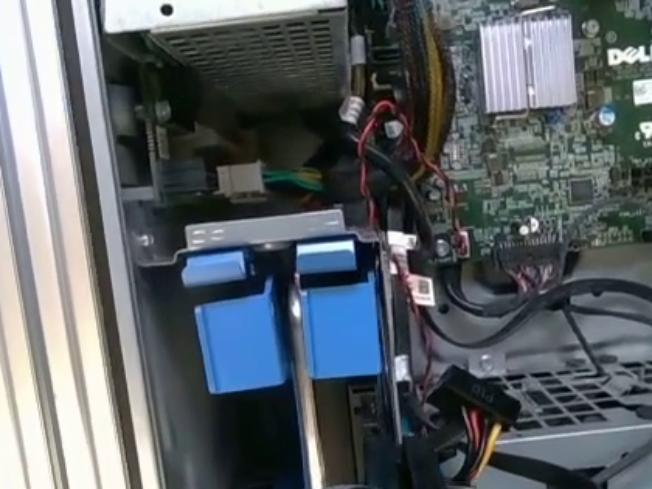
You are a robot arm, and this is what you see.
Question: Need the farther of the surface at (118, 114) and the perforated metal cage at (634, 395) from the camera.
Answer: perforated metal cage at (634, 395)

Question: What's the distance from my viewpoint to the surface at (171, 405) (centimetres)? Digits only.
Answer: 18.4

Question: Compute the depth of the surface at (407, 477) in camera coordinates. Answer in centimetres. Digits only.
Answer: 13.3

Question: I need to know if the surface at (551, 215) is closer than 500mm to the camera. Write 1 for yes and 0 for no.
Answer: 1

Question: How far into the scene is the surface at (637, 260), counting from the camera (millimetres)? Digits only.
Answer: 311

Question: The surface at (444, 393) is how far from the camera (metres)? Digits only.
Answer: 0.172

